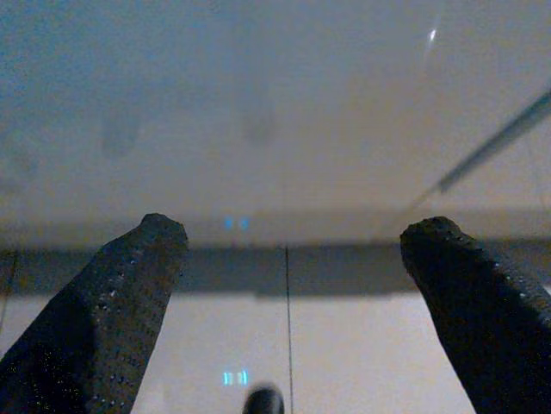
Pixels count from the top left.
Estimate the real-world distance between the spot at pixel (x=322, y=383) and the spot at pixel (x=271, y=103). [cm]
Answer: 57.3 centimetres
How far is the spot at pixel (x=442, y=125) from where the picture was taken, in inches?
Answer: 10.7 inches
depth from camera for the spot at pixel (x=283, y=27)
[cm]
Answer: 17.6 centimetres
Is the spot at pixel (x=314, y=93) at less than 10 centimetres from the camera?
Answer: no
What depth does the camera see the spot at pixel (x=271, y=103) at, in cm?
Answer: 23.7 centimetres
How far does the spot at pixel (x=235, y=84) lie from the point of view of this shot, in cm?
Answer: 21.6 centimetres
